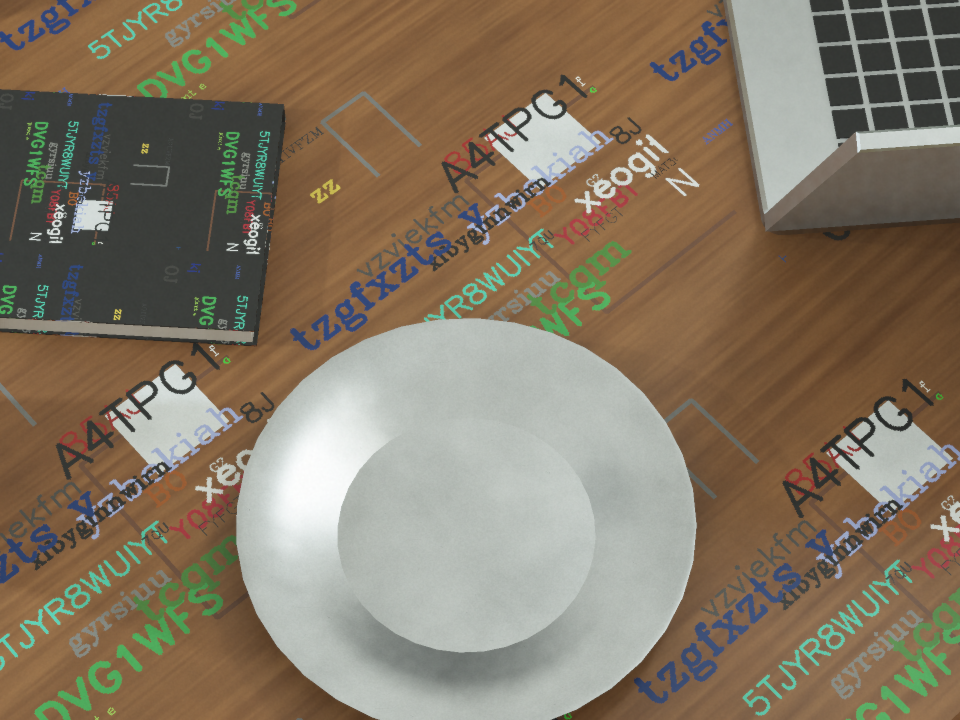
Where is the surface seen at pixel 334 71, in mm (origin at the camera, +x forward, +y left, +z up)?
(1103, 71, 141)

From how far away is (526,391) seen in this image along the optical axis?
1.004 meters

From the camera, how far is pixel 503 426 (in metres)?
1.002

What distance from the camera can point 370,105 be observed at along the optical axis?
1093 mm

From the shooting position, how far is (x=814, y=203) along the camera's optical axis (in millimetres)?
966

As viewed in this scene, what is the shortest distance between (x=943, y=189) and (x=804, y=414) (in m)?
0.123

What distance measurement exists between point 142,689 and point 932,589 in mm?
339

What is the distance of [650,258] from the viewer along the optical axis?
105.0 centimetres

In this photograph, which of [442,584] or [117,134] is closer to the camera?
[442,584]

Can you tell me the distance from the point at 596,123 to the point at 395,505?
0.744ft

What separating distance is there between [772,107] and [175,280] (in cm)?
29.6

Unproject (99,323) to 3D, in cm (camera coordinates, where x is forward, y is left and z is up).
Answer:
(102.0, 17.2, 1.7)

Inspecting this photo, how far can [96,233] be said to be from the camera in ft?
3.411

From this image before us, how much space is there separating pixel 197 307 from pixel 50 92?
143 millimetres

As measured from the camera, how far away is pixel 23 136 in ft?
3.499

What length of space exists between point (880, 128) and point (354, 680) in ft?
1.216

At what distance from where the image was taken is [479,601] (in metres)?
0.960

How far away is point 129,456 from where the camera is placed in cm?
99.9

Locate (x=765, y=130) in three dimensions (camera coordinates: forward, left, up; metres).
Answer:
(1.071, -0.136, 0.109)

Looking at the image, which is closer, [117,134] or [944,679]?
[944,679]

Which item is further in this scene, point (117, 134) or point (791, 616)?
point (117, 134)
